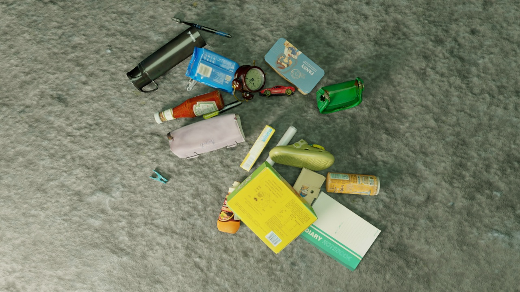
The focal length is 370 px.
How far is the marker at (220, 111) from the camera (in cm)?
111.2
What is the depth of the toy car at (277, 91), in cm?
109.2
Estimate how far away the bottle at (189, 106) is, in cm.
109.5
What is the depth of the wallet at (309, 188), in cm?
108.1
